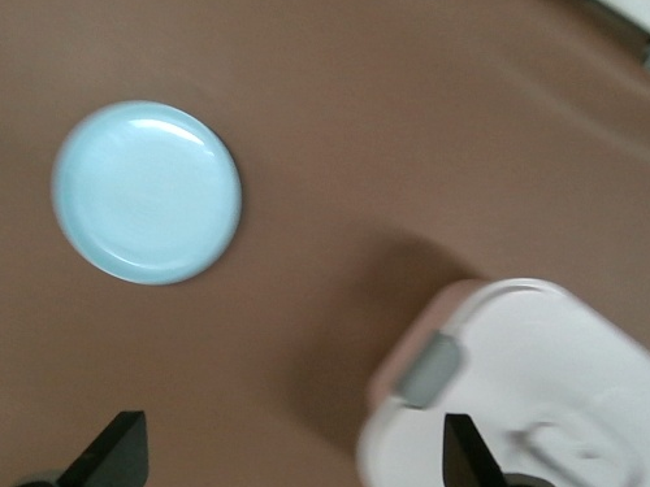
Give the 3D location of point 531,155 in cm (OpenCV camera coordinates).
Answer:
(22.6, -9.7, 55.1)

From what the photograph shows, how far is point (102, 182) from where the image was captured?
52.5cm

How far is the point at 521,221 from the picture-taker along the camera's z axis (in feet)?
1.834

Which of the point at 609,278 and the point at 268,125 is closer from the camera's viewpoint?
the point at 268,125

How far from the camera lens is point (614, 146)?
0.553 meters

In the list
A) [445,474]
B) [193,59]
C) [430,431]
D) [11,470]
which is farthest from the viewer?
[11,470]

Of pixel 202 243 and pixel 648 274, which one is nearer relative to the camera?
pixel 202 243

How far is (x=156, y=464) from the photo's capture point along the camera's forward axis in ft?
1.876

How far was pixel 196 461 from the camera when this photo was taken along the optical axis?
0.574m

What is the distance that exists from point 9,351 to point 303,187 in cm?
37.0

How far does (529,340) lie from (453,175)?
20.4cm

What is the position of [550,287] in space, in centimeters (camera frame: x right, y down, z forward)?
(18.9, 3.7, 41.9)

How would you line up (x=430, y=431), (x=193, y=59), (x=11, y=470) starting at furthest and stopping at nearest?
1. (x=11, y=470)
2. (x=193, y=59)
3. (x=430, y=431)

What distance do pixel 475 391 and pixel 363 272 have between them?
7.22 inches

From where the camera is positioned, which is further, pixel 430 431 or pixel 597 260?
pixel 597 260

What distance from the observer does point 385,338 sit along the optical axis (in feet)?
1.862

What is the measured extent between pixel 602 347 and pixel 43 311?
556 mm

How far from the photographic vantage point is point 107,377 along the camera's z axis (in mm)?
558

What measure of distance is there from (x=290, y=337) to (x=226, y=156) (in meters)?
0.208

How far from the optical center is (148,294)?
1.802 feet

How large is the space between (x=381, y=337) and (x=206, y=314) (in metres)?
0.197

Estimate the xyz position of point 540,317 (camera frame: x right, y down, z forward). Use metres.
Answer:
(0.181, 0.062, 0.420)

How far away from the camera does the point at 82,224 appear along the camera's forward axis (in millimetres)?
528
